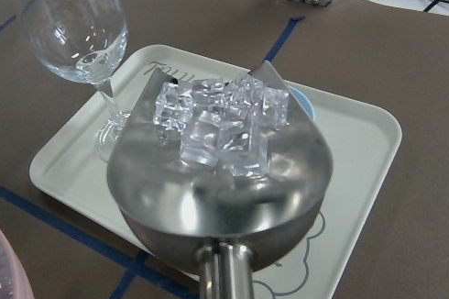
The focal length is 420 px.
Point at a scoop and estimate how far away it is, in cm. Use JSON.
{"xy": [218, 225], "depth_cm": 15.5}
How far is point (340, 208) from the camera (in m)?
0.353
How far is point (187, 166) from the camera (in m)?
0.178
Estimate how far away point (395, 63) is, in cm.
44.3
